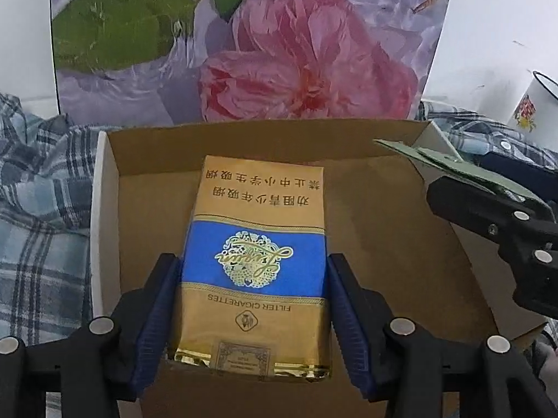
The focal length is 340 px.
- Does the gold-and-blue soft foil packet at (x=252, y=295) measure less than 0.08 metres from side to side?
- yep
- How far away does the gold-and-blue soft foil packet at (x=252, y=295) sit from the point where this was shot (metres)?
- Approximately 0.103 metres.
